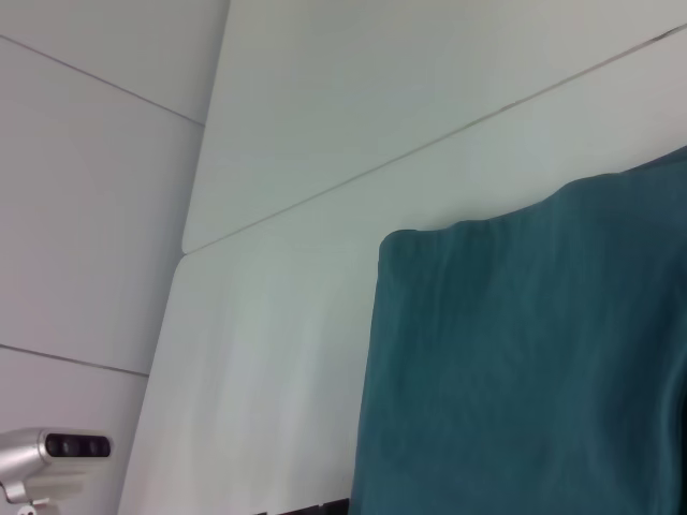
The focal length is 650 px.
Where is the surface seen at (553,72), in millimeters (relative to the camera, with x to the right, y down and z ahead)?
(134, -123, 431)

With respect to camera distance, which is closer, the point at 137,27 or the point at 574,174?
the point at 574,174

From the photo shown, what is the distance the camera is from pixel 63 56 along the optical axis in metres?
0.88

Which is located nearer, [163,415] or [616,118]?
[616,118]

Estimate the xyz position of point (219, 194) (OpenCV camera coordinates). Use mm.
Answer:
(-172, -85, 856)

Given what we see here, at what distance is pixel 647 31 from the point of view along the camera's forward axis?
1.248 ft

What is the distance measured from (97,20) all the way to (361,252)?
61.1 centimetres

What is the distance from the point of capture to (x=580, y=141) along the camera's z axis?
0.40 metres

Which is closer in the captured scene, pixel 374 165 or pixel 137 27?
pixel 374 165

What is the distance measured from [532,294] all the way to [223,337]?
41.5cm

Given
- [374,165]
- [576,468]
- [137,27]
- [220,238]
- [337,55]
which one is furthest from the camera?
[137,27]

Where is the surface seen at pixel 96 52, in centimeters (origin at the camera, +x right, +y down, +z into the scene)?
(-35.2, -28.8, 91.1)

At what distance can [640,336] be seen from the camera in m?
0.32

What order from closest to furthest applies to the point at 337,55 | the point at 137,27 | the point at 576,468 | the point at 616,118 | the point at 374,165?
the point at 576,468, the point at 616,118, the point at 374,165, the point at 337,55, the point at 137,27

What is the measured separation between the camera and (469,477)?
386 millimetres

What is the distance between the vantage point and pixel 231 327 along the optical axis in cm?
70.6

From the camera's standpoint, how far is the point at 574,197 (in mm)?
381

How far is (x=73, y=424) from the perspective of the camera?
816mm

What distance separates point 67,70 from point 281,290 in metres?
0.49

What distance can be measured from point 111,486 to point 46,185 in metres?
0.40

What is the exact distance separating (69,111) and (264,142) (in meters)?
0.29

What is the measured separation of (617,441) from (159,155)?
78.8 centimetres

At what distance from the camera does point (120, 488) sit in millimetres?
842
